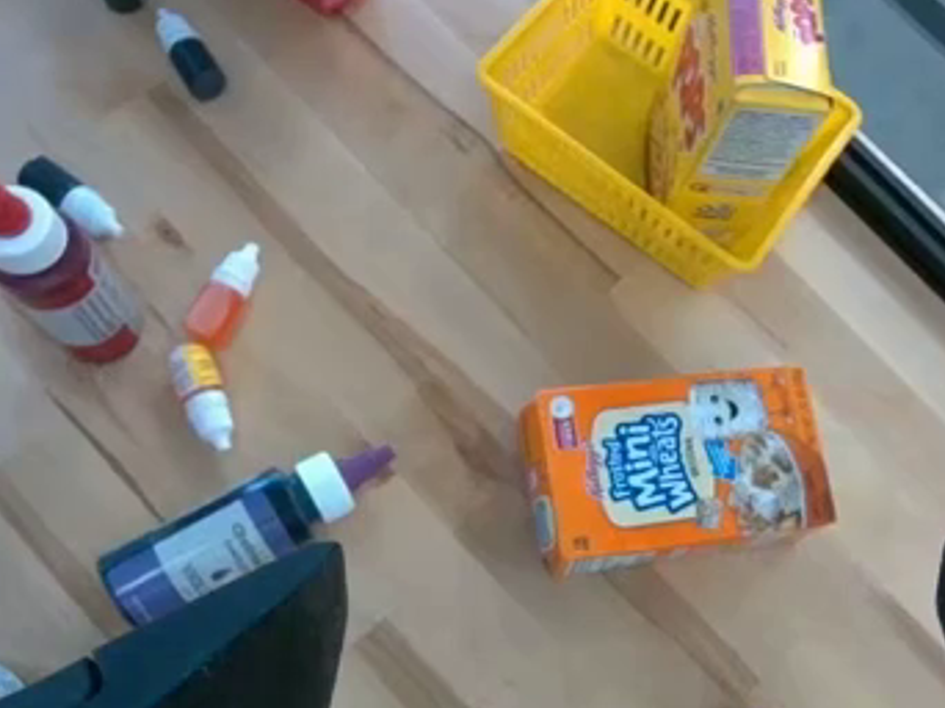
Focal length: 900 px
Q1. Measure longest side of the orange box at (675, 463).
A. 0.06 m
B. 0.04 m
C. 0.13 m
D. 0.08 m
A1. C.

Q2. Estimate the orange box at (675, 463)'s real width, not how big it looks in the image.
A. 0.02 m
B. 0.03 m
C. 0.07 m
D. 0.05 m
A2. C.

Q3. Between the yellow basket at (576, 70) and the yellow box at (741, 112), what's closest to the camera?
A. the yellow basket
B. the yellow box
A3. B.

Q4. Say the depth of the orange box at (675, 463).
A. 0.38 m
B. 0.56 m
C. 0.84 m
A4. A.

